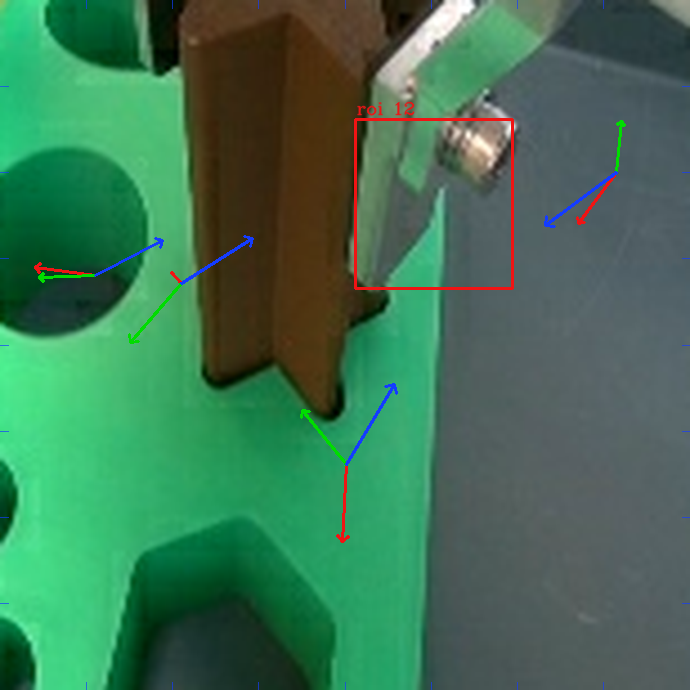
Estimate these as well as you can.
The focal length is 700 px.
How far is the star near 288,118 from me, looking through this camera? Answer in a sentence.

The distance between the lens and the star near 288,118 is 0.139 meters.

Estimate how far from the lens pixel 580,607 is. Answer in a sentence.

Measured from the camera, pixel 580,607 is 0.231 meters away.

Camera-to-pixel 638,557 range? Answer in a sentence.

Measured from the camera, pixel 638,557 is 0.241 meters away.

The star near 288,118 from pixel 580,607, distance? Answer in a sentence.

The segment joining the star near 288,118 and pixel 580,607 has a length of 0.155 meters.

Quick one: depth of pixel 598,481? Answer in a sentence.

Pixel 598,481 appears at a camera distance of 0.249 meters.

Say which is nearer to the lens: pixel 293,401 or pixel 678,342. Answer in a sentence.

The nearer to the camera, of pixel 293,401 and pixel 678,342, is pixel 293,401.

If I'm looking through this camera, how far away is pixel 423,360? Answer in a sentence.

Seen from the camera, pixel 423,360 lies at a depth of 0.197 meters.

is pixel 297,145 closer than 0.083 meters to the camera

Nope

